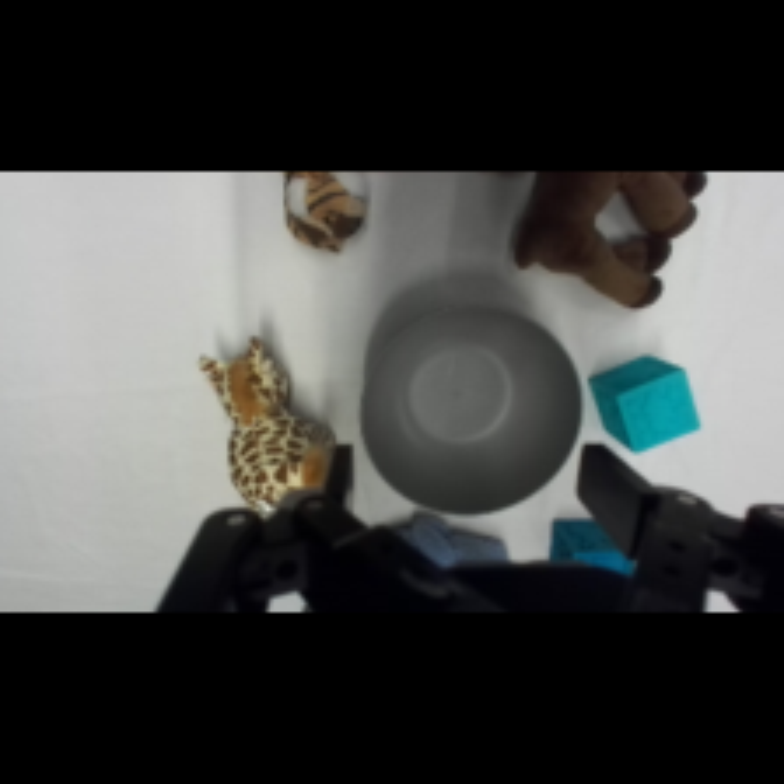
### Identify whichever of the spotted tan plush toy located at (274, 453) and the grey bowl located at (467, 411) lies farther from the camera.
the grey bowl

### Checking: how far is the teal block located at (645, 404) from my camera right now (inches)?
approx. 13.6 inches

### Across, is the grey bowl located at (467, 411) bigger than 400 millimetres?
no

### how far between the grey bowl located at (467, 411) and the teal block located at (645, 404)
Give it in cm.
approx. 14.7 centimetres

